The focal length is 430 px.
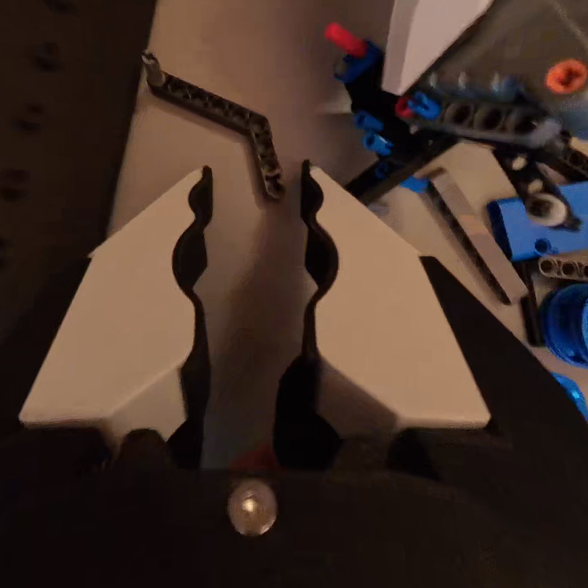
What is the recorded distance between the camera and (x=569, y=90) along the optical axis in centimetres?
8.3

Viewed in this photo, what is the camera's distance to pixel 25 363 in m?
0.069

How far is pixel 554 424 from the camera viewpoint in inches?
2.79

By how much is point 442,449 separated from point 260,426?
98 mm

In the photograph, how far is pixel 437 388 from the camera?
7.3 centimetres

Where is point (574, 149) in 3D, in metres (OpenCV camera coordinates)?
(0.104, -0.057, 0.163)

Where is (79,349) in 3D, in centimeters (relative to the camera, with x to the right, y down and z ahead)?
(-3.7, 0.8, 7.3)

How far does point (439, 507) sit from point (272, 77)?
0.145 m

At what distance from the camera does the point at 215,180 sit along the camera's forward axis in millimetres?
150

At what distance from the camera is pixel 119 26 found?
128 millimetres

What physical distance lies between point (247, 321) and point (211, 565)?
0.346 feet

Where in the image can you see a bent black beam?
[222,115]

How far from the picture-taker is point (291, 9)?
0.151m

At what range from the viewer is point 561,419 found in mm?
72
